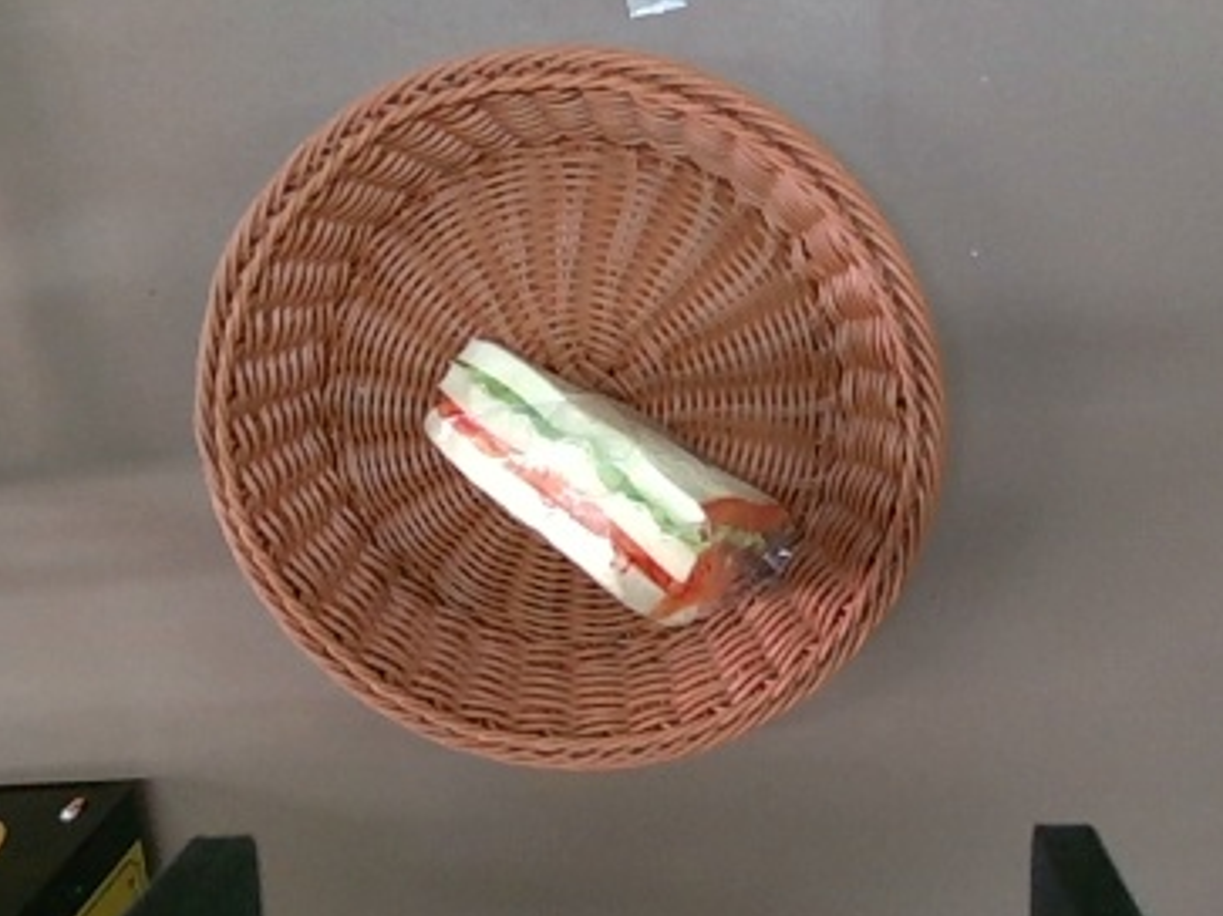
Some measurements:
> What is the distance between the sandwich @ (608,486) and the round reddish-brown wicker basket @ (321,284), measured point to point, in mm? Answer in a sentence.
The straight-line distance between the sandwich @ (608,486) and the round reddish-brown wicker basket @ (321,284) is 160 millimeters.
> Do you know how wide the round reddish-brown wicker basket @ (321,284) is, in mm? Answer in a sentence.
For the round reddish-brown wicker basket @ (321,284), the width is 295 millimeters.
> How far from the camera would you say the sandwich @ (608,486) is, in mm? Answer in a sentence.
The sandwich @ (608,486) lies at roughly 473 millimeters from the camera.
